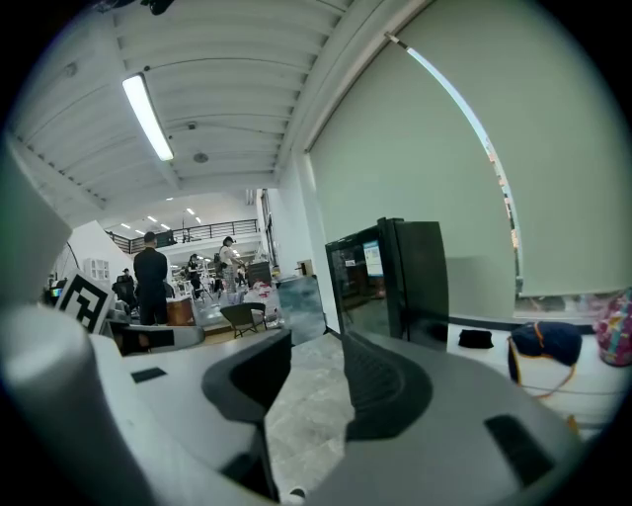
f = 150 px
**Which is closer to the camera if you compare the surface at <361, 256> and the surface at <258, 165>?
a) the surface at <258, 165>
b) the surface at <361, 256>**
b

**how far apart the surface at <426, 133> and the surface at <335, 298>
a) 457.9 cm
b) 110.6 cm
c) 225.0 cm
d) 931.7 cm**
b

**how far away is the surface at <354, 304> from the camera in this shot
a) 195.7 cm
b) 356.3 cm
c) 59.0 cm
d) 107.5 cm**
c

